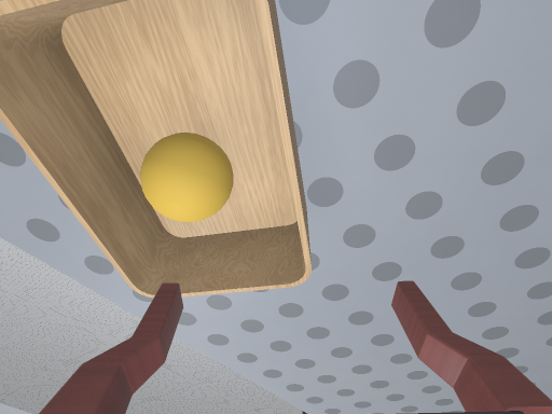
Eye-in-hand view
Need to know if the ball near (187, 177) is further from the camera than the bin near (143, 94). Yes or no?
No.
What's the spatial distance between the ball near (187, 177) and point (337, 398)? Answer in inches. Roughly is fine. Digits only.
19
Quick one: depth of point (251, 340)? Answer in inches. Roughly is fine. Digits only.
14
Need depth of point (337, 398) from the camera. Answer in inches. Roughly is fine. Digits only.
18
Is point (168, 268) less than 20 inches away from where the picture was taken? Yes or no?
Yes.
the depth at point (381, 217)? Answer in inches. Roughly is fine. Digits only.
9
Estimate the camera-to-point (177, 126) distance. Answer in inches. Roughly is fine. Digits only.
8
